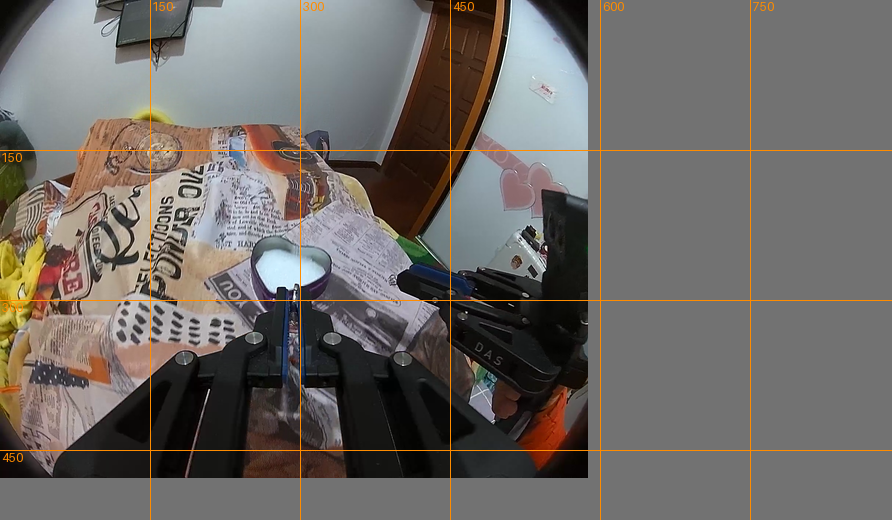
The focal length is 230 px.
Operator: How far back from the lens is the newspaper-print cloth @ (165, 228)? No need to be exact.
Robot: About 0.30 metres.
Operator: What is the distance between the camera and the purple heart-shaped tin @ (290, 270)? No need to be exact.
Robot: About 0.28 metres.
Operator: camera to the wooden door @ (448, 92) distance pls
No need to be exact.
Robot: About 1.25 metres.
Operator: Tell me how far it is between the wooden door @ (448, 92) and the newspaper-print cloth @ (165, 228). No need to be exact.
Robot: About 2.10 metres.
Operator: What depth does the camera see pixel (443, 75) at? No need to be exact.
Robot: About 1.22 metres.
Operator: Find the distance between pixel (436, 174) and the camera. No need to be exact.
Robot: About 1.60 metres.
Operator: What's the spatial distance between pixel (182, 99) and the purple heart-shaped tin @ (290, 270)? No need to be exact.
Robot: About 1.31 metres.
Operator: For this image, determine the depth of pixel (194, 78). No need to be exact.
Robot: About 0.97 metres.
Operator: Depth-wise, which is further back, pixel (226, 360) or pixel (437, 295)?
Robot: Pixel (437, 295).
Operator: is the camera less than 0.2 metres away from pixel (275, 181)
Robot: No.
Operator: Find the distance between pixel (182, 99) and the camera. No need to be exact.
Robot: About 1.03 metres.
